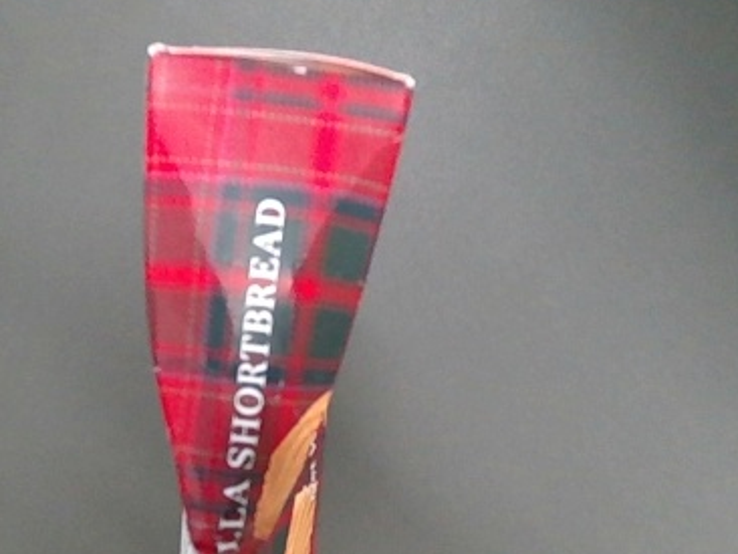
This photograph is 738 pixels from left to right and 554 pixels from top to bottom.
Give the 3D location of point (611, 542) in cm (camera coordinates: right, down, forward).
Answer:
(13.8, 15.2, 44.8)

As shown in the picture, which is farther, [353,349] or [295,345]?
[353,349]

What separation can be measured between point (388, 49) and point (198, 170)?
0.310m

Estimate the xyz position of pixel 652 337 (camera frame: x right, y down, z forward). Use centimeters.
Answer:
(15.0, 3.4, 43.6)

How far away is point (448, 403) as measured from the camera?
433mm

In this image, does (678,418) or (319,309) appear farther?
(678,418)

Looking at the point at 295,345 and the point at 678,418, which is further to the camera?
the point at 678,418

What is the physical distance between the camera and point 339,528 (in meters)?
0.435

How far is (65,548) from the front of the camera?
0.427 m

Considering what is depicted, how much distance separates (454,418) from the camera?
0.434 meters

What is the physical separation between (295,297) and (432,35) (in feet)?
1.047

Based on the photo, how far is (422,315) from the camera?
42.6 cm

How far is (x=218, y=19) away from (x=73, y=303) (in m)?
0.166

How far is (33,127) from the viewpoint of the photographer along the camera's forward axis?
401 mm

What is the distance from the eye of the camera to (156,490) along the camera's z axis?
1.400ft

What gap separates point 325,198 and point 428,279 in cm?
30.7

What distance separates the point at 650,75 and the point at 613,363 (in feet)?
0.485

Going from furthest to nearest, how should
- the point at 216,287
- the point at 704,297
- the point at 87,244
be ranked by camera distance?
the point at 704,297 > the point at 87,244 > the point at 216,287

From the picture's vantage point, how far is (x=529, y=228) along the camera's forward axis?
0.425m

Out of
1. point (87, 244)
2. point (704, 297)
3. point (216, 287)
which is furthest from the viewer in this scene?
point (704, 297)

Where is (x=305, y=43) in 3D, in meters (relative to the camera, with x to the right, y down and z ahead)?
(-0.033, -0.116, 0.406)

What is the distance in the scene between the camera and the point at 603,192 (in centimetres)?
42.6

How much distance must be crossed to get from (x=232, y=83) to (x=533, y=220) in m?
0.324
